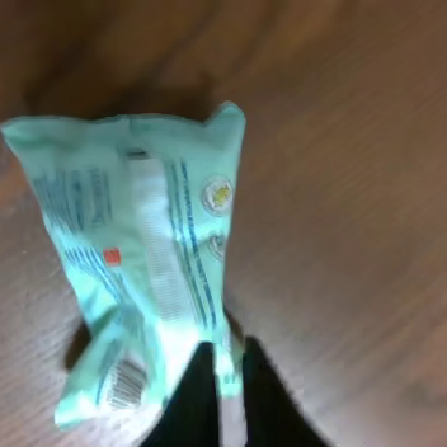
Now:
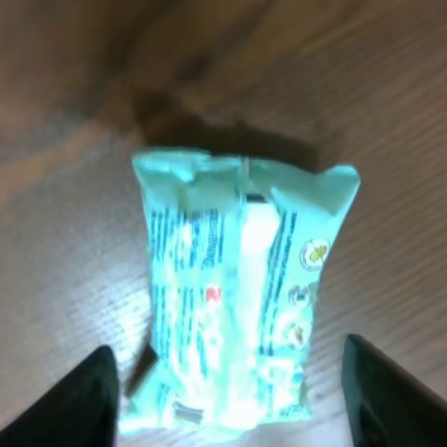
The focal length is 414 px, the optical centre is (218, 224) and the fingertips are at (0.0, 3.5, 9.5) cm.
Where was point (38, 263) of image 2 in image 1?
out of view
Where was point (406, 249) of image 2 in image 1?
[327, 272]
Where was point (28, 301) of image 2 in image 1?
out of view
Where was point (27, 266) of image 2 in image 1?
out of view
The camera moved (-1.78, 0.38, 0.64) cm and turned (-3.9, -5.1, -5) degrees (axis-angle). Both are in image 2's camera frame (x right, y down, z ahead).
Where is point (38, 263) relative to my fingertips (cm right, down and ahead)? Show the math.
In image 1: out of view, so can't triangulate
Depth ≈ 16.8 cm
Right of the camera = (x − centre x) × depth ÷ focal length = (38 − 218) × 16.8 ÷ 414 = -7.3 cm
Down from the camera = (y − centre y) × depth ÷ focal length = (263 − 224) × 16.8 ÷ 414 = 1.6 cm
From the fingertips = (right, down, depth) − fingertips = (-7.3, 1.6, 16.8) − (0.0, 3.5, 9.5) = (-7.3, -1.9, 7.3) cm
Between the fingers? no
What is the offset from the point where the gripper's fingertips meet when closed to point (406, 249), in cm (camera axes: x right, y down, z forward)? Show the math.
In image 1: (327, 272)
Lens distortion: small
Without the rotation = (327, 272) rotated by (3.9, 5.1, 5) degrees = (363, 256)
Shift in x = 363 − 406 = -43 px
Pixels from centre = 363 − 218 = 145 px
Depth = (focal length × move right − pixels from centre × move ahead) ÷ shift = (414 × (-1.78) − 145 × 0.64) ÷ (-43) = (-736.92 − 92.8) ÷ (-43) = -829.72 ÷ (-43) = 19.3 cm
Right of the camera = (x − centre x) × depth ÷ focal length = (406 − 218) × 19.3 ÷ 414 = 8.8 cm
Down from the camera = (y − centre y) × depth ÷ focal length = (249 − 224) × 19.3 ÷ 414 = 1.2 cm
From the fingertips = (right, down, depth) − fingertips = (8.8, 1.2, 19.3) − (0.0, 3.5, 9.5) = (8.8, -2.3, 9.8) cm
Between the fingers? no
